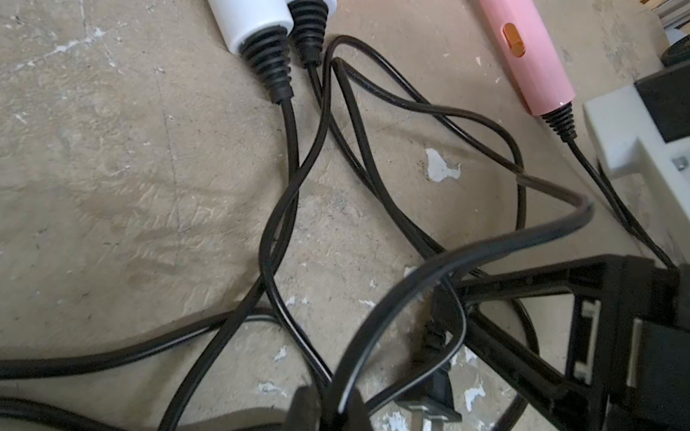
### Need the closer of the surface at (19, 172) and the surface at (421, 143) to the camera.
Out of the surface at (19, 172) and the surface at (421, 143), closest to the camera is the surface at (19, 172).

### Tell me the distance from the camera to the surface at (43, 105).
The distance between the lens and the surface at (43, 105) is 146 millimeters.

### Could you estimate how far the surface at (24, 41) is from the camera?
The range from the camera to the surface at (24, 41) is 146 millimeters.

